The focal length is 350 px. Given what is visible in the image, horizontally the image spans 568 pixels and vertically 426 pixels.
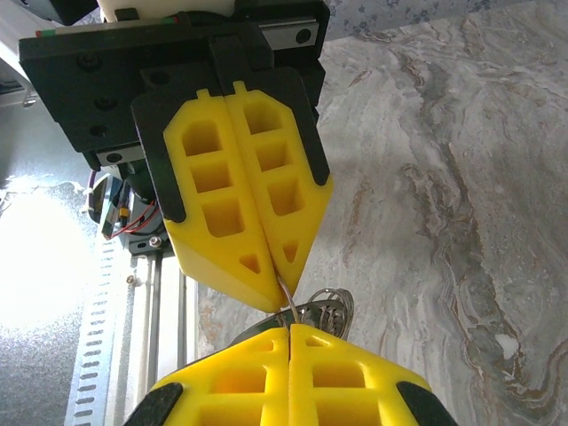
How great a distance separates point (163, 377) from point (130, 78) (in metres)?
0.31

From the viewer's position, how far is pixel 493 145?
0.44 m

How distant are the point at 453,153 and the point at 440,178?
0.148 ft

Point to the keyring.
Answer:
(324, 307)

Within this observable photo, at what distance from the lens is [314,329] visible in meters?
0.09

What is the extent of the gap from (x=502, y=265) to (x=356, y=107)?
0.926ft

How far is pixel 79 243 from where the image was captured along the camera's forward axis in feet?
1.43

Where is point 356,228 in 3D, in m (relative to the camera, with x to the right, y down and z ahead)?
(0.082, 0.017, 0.398)

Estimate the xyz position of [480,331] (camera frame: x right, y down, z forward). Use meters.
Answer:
(0.184, 0.112, 0.324)

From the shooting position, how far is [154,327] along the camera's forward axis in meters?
0.37

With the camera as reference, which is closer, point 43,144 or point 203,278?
point 203,278

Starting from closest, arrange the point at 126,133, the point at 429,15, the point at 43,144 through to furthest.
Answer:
the point at 126,133 < the point at 43,144 < the point at 429,15

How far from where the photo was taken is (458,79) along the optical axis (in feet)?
1.67

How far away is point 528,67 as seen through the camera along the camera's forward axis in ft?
1.66

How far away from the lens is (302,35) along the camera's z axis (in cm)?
13.6

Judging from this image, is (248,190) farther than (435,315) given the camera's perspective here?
No

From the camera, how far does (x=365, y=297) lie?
0.35 m

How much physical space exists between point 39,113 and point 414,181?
0.61 m
